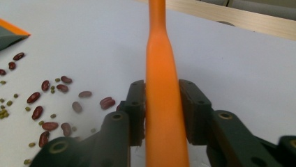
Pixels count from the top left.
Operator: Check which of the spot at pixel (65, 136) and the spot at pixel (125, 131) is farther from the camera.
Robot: spot at pixel (65, 136)
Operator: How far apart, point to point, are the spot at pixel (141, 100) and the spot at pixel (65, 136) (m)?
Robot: 0.115
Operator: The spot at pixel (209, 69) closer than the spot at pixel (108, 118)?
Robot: no
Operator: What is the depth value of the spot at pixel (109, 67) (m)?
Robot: 0.206
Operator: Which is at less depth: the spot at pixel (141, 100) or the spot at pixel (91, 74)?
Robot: spot at pixel (141, 100)
